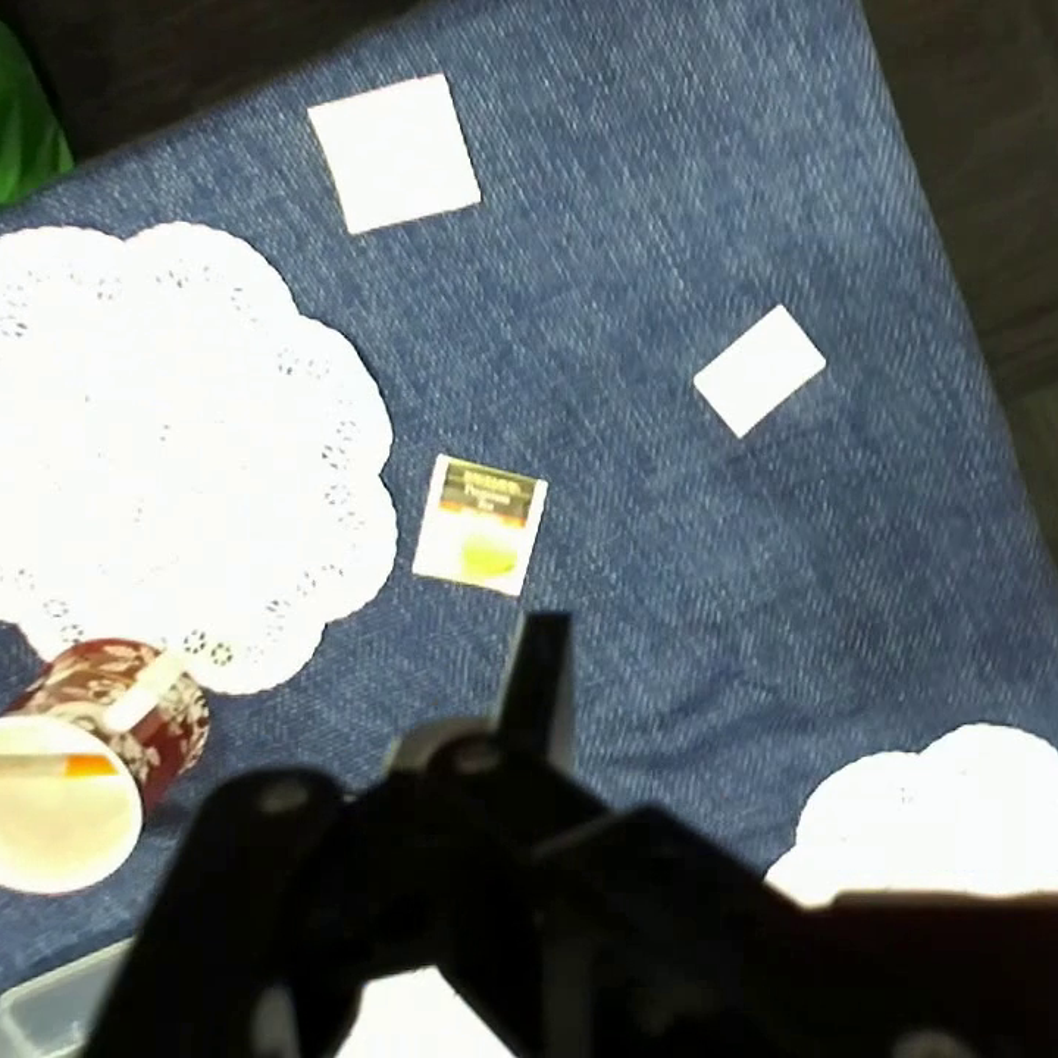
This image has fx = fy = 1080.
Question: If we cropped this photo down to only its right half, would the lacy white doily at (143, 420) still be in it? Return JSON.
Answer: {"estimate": "no"}

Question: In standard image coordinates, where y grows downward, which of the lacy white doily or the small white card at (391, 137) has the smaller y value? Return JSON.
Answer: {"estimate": "the small white card"}

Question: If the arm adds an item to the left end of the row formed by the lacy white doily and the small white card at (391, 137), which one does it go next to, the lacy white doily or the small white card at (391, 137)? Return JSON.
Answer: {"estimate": "the lacy white doily"}

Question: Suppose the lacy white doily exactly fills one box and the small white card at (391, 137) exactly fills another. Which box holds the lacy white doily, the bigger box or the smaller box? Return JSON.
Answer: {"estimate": "the bigger box"}

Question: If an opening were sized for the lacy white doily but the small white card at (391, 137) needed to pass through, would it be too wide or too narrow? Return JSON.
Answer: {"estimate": "too wide"}

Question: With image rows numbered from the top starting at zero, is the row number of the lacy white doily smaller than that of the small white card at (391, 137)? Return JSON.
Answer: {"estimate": "no"}

